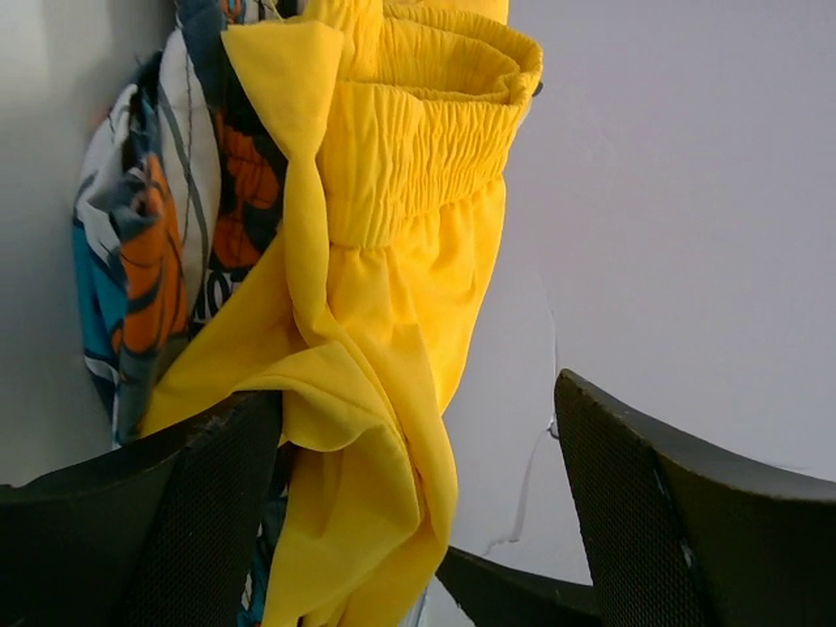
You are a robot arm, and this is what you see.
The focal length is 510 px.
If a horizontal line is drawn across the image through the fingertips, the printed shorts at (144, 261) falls above it.
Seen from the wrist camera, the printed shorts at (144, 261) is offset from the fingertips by 2 in left.
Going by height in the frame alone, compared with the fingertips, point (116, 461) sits lower.
